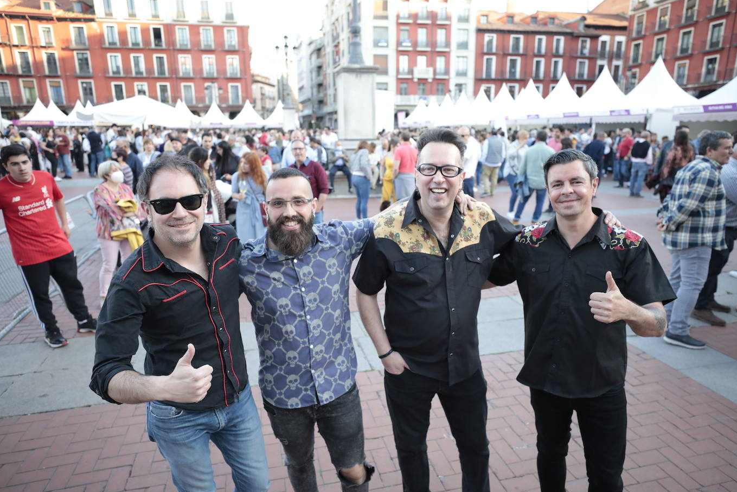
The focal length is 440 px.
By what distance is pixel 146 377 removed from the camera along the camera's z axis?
5.21 feet

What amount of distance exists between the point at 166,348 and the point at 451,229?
56.9 inches

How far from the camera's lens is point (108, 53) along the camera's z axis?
45.8m

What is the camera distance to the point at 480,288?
7.79ft

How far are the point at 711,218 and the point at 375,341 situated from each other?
3798mm

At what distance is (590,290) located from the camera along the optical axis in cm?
212

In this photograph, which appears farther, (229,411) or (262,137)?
(262,137)

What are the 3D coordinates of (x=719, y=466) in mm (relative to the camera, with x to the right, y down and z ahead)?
(2251, 1411, 2824)

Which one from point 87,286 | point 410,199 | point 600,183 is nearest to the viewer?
point 410,199

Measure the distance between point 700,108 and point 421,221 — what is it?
47.9ft

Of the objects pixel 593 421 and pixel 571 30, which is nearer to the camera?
pixel 593 421

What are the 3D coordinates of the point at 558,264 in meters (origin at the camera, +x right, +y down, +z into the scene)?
(0.94, 0.09, 2.18)

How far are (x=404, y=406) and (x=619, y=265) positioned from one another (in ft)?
4.20

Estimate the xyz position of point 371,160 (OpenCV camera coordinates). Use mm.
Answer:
(75, -2327, 12014)

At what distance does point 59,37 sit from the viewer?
44537 mm

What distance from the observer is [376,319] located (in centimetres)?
237

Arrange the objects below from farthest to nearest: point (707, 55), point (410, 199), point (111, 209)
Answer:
point (707, 55) → point (111, 209) → point (410, 199)

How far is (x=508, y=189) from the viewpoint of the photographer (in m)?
15.0

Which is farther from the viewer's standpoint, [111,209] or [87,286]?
[87,286]

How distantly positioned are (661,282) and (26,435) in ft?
14.0

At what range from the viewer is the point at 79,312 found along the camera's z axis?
477cm

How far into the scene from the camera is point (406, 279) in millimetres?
2254

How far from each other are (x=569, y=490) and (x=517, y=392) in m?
1.01
